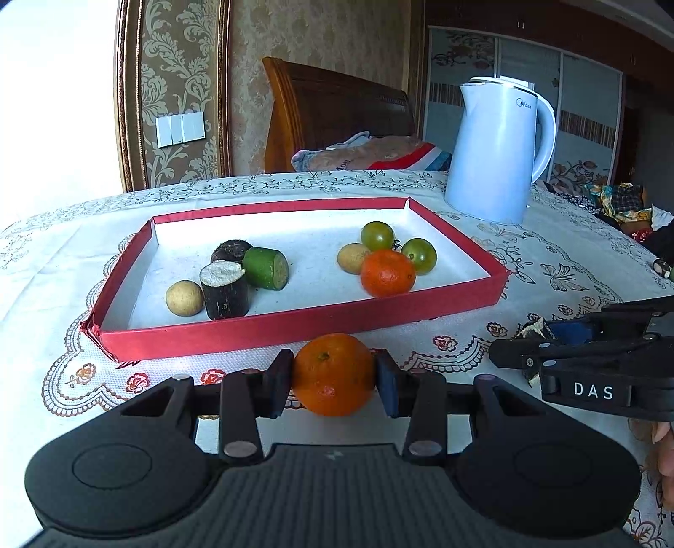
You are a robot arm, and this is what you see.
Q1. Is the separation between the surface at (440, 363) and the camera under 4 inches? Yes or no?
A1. No.

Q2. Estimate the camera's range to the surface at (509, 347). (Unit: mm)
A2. 169 millimetres, roughly.

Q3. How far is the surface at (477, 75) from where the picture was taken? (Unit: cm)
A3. About 270.7 centimetres from the camera.

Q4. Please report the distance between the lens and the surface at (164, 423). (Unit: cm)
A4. The camera is 6.4 centimetres from the surface at (164, 423).

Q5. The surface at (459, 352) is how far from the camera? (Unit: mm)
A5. Estimated at 209 millimetres.

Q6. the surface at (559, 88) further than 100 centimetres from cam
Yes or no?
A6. Yes.

